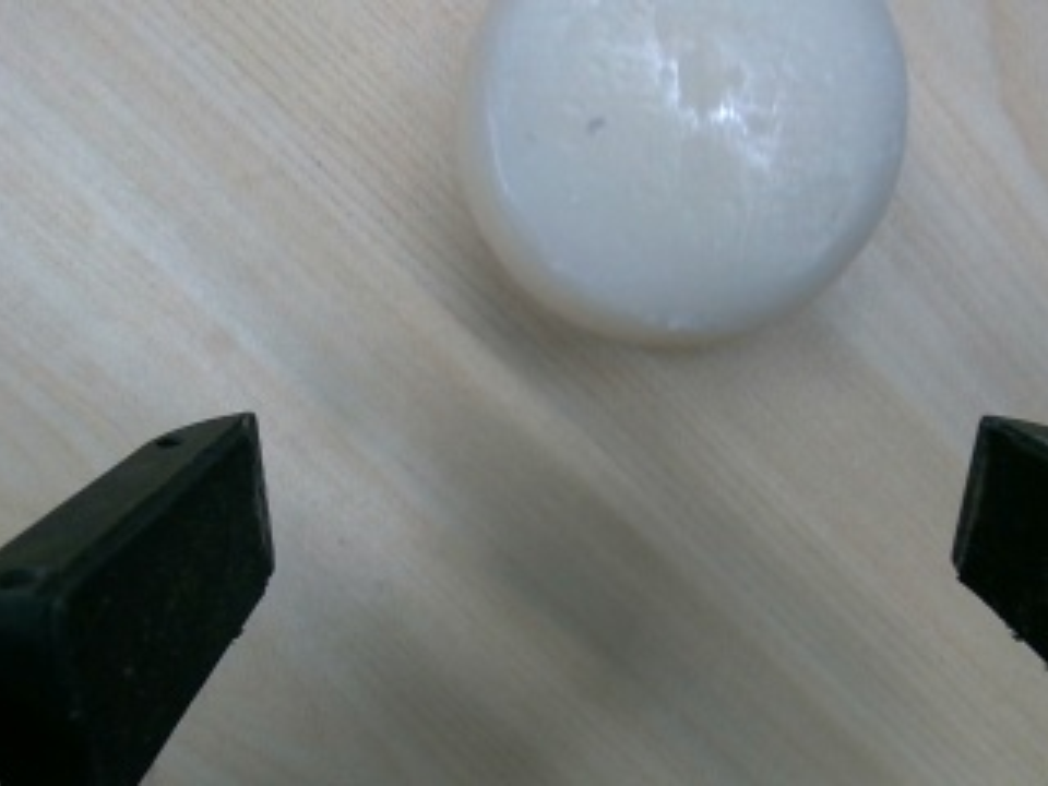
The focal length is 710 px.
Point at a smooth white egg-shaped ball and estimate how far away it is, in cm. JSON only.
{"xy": [682, 135], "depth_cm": 9.4}
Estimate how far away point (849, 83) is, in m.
0.096
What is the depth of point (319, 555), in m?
0.136
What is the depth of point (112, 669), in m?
0.061
